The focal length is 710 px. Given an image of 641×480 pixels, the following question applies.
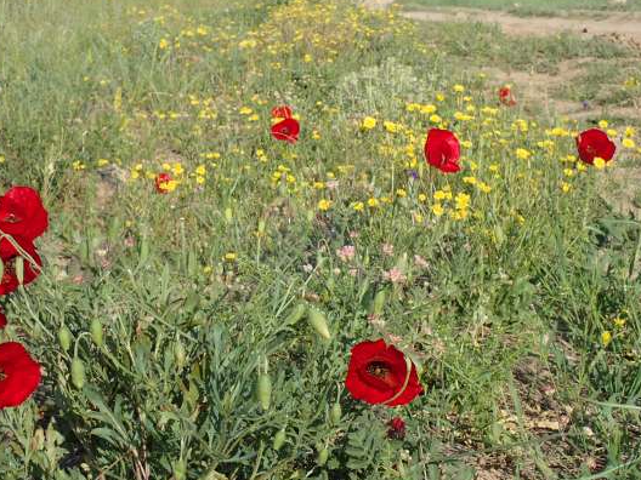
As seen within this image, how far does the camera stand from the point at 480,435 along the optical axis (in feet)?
6.66

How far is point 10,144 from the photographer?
383cm

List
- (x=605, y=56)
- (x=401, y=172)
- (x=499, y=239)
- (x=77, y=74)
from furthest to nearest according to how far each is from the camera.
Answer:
(x=605, y=56)
(x=77, y=74)
(x=401, y=172)
(x=499, y=239)

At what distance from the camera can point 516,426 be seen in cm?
213

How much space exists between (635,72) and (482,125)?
3.69 m

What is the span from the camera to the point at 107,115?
14.7 feet

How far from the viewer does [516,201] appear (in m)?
3.03

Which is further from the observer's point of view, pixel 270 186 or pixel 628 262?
pixel 270 186

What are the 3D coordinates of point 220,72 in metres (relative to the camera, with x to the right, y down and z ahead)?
(-0.82, -1.37, 5.78)

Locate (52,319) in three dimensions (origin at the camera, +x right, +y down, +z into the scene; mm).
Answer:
(-657, 195, 1714)

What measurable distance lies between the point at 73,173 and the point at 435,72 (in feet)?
10.7

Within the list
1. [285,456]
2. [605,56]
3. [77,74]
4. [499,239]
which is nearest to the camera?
[285,456]

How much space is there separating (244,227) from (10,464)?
1.63 meters

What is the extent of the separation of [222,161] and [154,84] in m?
1.76

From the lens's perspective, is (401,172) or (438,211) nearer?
(438,211)

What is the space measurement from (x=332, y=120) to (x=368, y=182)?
1.19 meters

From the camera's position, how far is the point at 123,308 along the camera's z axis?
1809 mm

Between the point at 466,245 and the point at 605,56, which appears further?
the point at 605,56

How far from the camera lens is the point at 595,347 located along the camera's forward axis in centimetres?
244

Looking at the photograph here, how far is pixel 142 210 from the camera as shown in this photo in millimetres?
3219

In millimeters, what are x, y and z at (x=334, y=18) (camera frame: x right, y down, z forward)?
(151, -2420, 7789)

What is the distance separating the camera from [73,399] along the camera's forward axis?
1.60 meters

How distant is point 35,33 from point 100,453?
4959 millimetres
